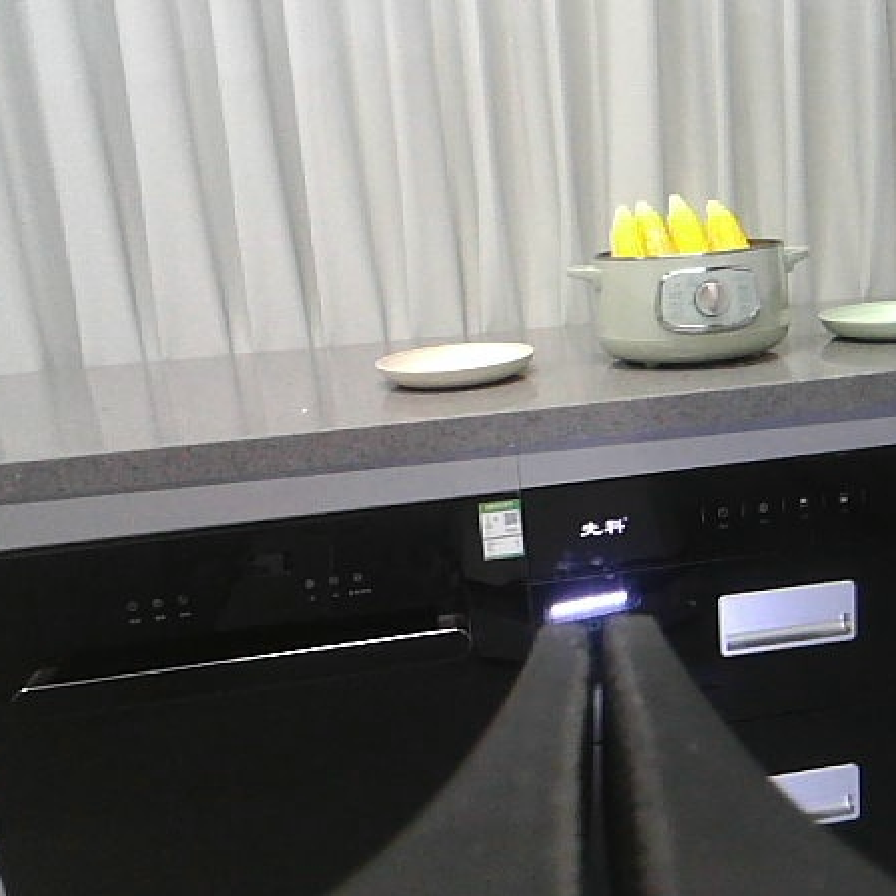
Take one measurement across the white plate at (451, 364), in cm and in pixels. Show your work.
Physical size ≈ 17.8 cm
Endpoints: (380, 370), (530, 359)
Apparent size = √((530 − 380)² + (370 − 359)²) = 150 px
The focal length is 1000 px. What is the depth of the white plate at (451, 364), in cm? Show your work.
Distance = focal length × physical size / apparent size = 1000 × 17.8 / 150 = 118.7 cm
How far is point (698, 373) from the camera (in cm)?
118.0
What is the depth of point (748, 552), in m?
1.124
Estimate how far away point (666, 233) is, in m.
1.291
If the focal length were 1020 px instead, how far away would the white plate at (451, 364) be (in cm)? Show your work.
Distance = focal length × physical size / apparent size = 1020 × 17.8 / 150 = 121.0 cm
